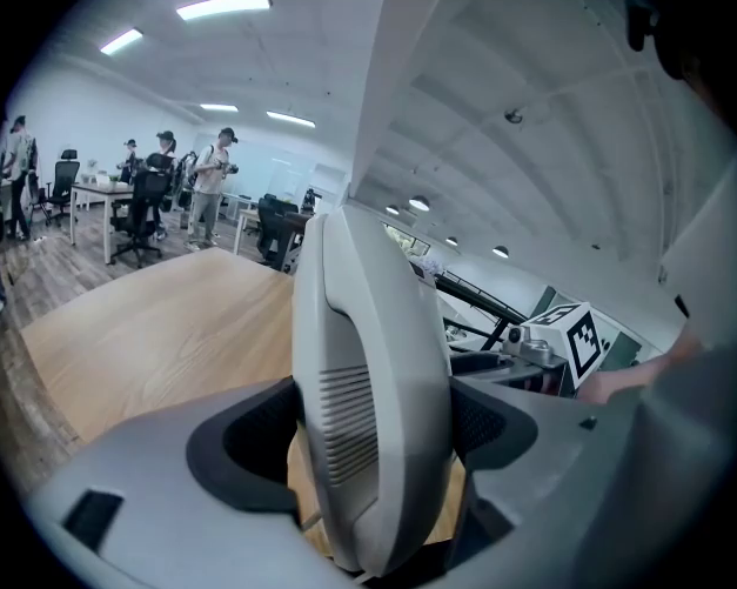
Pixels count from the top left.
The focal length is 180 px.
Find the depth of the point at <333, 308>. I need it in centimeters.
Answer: I'd estimate 9.8 centimetres.
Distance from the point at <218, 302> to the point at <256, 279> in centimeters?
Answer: It's about 22.1 centimetres.
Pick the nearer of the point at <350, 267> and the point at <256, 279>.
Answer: The point at <350, 267> is in front.
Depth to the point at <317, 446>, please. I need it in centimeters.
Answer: That's 8.2 centimetres.
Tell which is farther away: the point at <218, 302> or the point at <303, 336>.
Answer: I think the point at <218, 302>.
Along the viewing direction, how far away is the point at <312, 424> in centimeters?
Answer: Roughly 8.5 centimetres.
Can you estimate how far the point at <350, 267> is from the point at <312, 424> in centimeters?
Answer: roughly 9.2 centimetres
